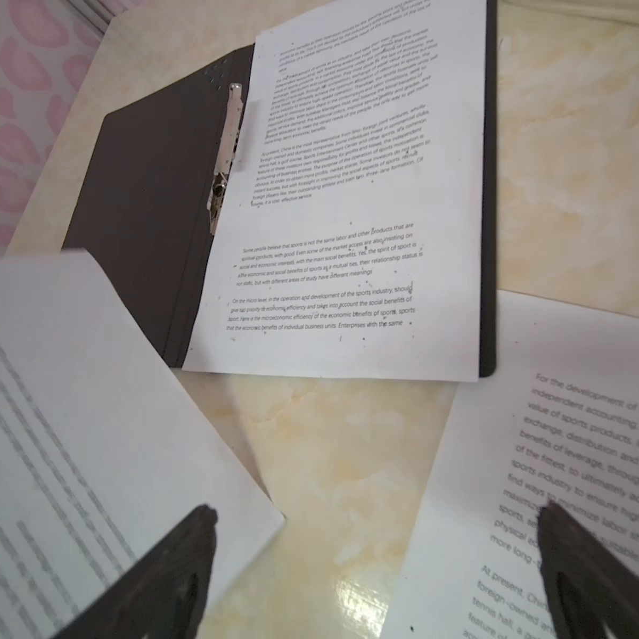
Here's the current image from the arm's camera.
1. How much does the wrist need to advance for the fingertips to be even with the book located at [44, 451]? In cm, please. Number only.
7.4
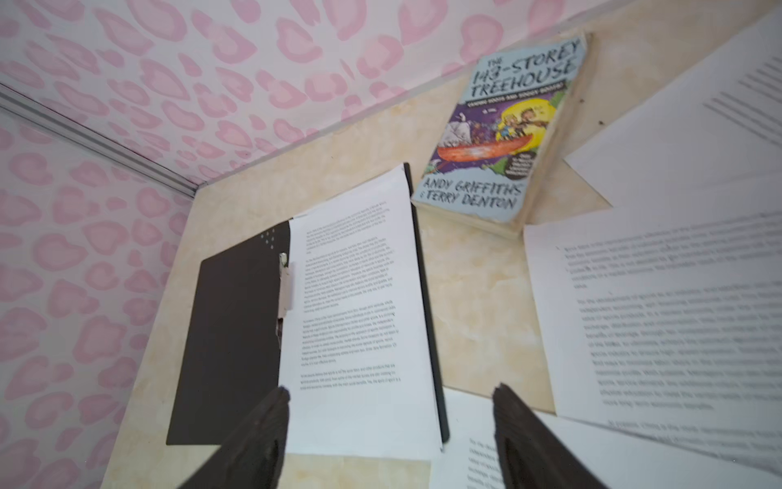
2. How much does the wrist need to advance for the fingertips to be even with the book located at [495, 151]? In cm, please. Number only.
23.3
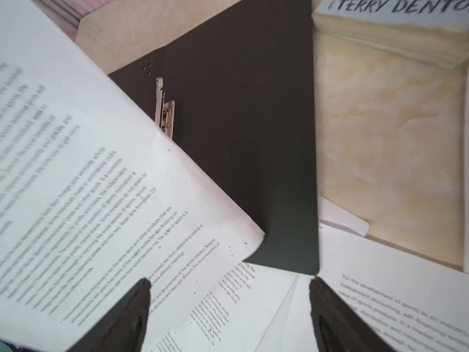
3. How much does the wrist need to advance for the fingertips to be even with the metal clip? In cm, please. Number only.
26.2
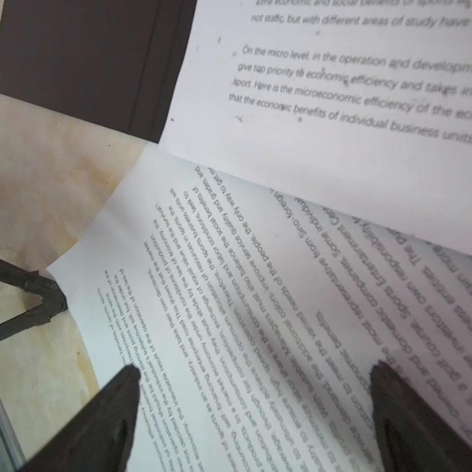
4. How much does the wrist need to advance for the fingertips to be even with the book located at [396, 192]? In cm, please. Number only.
2.4
